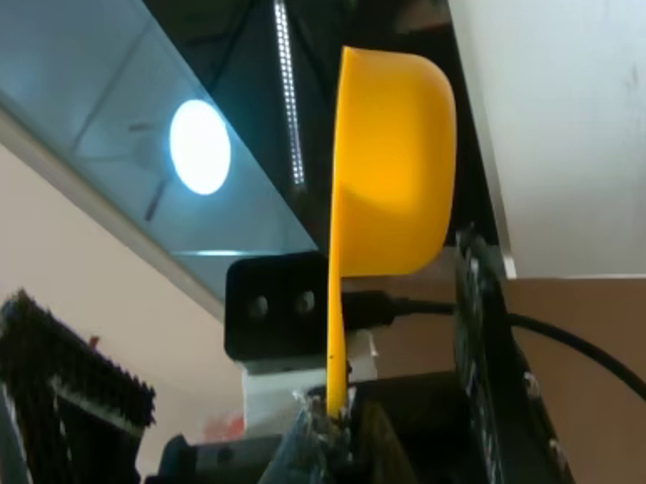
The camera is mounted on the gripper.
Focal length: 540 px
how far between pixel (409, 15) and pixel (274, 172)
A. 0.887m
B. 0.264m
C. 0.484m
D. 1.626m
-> C
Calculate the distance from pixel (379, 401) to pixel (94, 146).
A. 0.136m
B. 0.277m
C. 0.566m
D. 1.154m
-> D
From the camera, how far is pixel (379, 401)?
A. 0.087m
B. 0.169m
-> B
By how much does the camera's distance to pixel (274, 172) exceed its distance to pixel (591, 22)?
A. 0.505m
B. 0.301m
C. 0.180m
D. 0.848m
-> A
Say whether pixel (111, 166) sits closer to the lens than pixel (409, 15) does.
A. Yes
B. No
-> B
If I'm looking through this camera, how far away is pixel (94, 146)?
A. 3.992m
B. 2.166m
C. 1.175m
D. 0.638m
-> C
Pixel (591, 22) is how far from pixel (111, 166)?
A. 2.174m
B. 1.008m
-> B
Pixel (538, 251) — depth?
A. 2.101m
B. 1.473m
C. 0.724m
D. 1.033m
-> D
